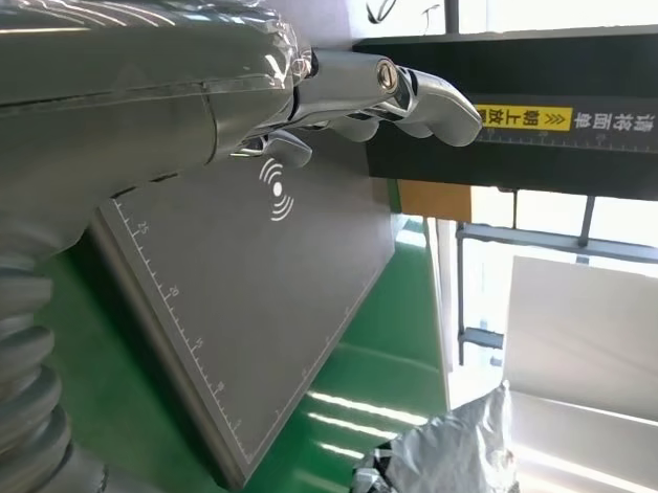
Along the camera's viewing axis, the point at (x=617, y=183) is 36.3 cm out.
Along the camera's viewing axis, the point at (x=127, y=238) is 24.6 cm out.
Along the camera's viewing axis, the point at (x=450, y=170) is 43.7 cm out.
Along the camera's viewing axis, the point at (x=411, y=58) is 40.0 cm out.
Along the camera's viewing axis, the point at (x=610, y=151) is 35.4 cm out.
